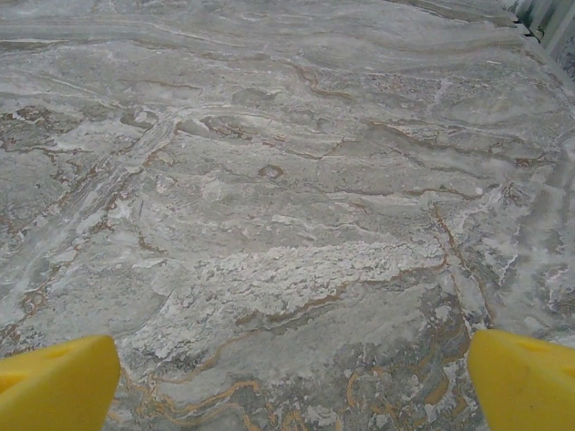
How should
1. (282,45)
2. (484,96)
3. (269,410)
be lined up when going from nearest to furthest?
(269,410), (484,96), (282,45)

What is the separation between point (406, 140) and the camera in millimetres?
235

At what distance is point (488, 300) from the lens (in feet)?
0.552

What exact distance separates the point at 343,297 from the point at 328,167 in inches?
3.36

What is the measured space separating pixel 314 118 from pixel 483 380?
0.640 ft

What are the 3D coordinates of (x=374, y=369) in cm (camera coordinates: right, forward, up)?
(3.6, 14.8, -6.5)

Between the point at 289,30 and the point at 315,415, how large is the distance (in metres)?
0.310

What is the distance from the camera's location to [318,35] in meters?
0.319

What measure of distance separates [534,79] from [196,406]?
33.3 cm

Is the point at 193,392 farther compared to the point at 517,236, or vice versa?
the point at 517,236

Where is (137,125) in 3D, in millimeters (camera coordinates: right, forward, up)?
(-102, 240, 61)

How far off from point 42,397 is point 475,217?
0.203m

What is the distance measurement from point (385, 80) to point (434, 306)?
18.6 cm

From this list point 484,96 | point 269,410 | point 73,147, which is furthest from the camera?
point 484,96

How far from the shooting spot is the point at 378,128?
243 mm

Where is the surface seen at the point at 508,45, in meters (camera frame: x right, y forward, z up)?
(0.199, 0.317, 0.154)

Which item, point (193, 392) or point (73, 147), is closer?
point (193, 392)

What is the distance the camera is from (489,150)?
0.231 metres

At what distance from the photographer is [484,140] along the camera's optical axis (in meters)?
0.237

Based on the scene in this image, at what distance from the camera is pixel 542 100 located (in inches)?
10.48

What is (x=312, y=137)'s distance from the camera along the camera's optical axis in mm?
236

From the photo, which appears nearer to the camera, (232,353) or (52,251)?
(232,353)

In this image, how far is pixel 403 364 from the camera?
0.150 meters
